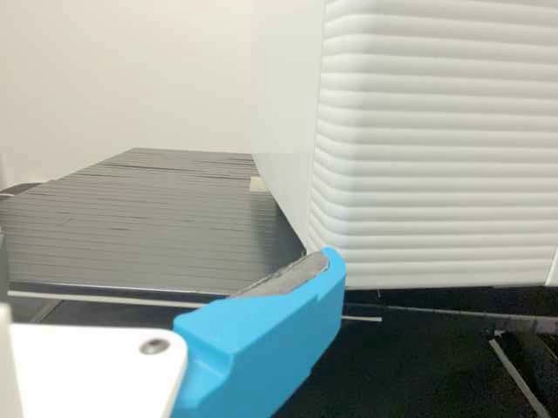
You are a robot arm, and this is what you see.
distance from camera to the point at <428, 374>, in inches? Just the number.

17.4

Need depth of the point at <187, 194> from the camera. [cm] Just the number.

55.3

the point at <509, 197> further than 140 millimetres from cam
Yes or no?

Yes

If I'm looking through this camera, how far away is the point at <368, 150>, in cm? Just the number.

18.2

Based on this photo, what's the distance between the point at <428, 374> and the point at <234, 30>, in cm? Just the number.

80.4

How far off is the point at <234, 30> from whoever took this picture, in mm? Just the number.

910

